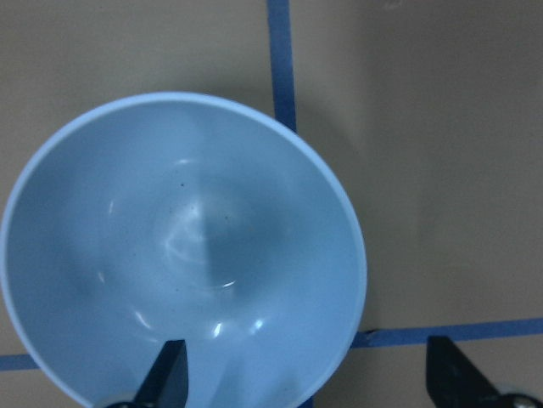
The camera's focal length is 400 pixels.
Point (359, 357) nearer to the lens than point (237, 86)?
no
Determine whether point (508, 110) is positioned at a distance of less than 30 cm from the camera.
yes
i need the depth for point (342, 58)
18.1 cm
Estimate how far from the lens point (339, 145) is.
19.2 cm
